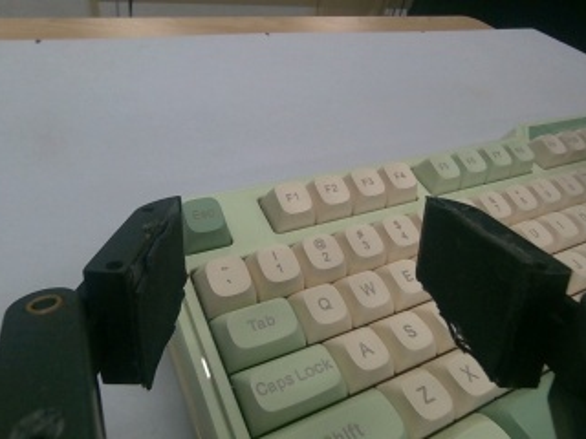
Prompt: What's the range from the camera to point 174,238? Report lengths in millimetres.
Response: Point 174,238 sits about 92 mm away.

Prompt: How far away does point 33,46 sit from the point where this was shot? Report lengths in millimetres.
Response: Point 33,46 sits about 285 mm away.

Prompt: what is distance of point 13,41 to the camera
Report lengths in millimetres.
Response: That's 286 mm.

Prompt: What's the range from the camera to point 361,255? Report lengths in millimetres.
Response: 152 mm.

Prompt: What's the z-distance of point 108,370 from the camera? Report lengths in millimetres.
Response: Roughly 72 mm from the viewpoint.

